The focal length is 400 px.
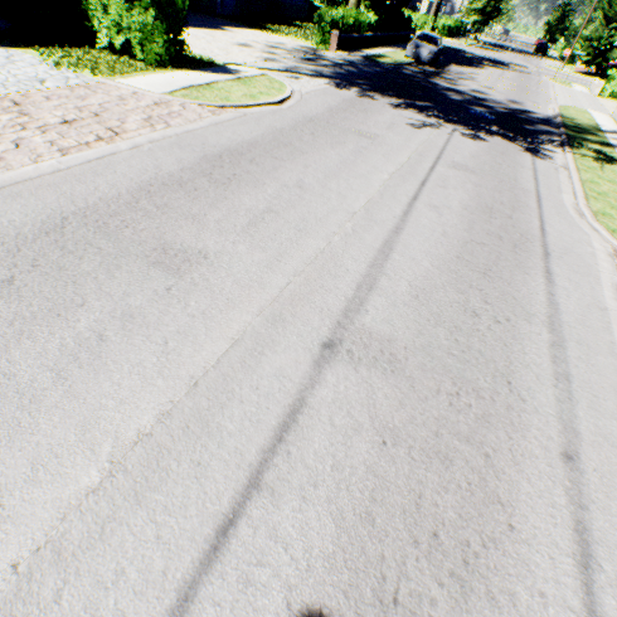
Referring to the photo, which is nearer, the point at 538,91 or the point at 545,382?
the point at 545,382

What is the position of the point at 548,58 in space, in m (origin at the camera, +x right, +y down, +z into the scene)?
(35.59, -37.15, 57.25)

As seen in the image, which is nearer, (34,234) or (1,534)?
(1,534)

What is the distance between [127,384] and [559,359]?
5135mm

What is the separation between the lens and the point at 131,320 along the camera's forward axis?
4.42 m

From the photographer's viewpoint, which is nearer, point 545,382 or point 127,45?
point 545,382

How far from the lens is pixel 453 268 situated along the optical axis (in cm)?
646

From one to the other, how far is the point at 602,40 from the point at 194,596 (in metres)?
59.7

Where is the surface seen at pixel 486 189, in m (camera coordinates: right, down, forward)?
(4.37, -2.93, 9.65)

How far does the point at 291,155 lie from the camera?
8938 mm

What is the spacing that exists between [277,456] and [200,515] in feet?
2.46

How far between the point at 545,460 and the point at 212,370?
3431 millimetres

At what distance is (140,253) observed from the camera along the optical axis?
5.32 meters

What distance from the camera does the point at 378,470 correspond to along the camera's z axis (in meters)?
3.60

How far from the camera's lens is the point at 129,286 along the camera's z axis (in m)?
4.81

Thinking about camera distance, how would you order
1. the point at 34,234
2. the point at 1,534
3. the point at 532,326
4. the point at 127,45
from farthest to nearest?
1. the point at 127,45
2. the point at 532,326
3. the point at 34,234
4. the point at 1,534

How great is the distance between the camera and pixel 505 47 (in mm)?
59792

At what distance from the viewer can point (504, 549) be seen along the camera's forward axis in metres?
3.27

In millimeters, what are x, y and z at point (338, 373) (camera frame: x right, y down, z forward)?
(322, 690, 4374)

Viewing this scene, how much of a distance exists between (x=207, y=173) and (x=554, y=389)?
6.53 m

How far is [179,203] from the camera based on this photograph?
6.46 meters

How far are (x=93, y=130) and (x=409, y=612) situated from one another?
905cm

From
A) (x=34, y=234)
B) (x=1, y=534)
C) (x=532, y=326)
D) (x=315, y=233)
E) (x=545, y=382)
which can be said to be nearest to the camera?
(x=1, y=534)
